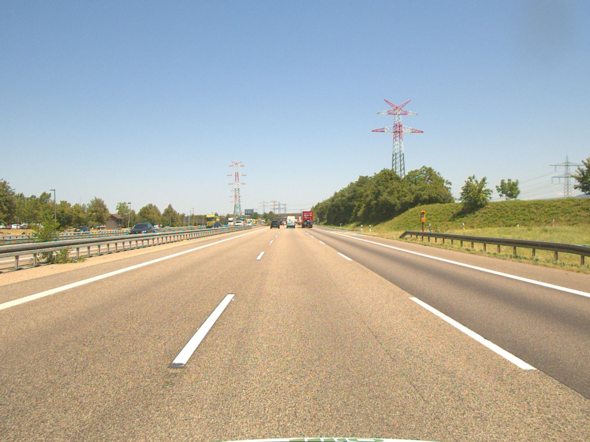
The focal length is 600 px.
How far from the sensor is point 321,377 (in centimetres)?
586

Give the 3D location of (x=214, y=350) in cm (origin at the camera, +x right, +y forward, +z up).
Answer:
(-95, 710, -147)

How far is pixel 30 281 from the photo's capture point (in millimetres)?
14725

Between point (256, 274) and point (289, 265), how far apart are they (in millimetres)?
3777

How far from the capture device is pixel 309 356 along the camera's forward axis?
22.2 ft

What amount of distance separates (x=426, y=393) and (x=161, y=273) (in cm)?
1268

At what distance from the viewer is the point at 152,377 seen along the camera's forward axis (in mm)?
5765

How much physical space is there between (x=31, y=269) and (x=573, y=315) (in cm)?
1564

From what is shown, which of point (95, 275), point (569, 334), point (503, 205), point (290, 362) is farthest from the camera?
point (503, 205)

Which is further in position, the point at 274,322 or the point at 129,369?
the point at 274,322

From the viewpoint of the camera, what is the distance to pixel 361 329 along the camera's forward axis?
27.8 ft

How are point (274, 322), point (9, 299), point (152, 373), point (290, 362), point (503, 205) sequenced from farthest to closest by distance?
point (503, 205) → point (9, 299) → point (274, 322) → point (290, 362) → point (152, 373)

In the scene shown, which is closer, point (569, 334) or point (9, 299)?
point (569, 334)

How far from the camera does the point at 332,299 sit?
11.7 meters

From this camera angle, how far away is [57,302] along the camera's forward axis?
10.9m

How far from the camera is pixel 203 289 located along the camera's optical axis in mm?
13557

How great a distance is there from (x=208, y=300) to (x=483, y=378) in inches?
263

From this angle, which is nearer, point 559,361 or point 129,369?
point 129,369

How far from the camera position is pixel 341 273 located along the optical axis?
57.8ft

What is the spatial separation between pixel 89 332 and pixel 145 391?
319cm

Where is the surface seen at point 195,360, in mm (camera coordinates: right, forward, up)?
(-1099, 6623, -1477)

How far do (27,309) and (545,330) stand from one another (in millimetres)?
8210

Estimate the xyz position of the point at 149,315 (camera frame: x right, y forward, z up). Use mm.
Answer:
(-2321, 9589, -1443)
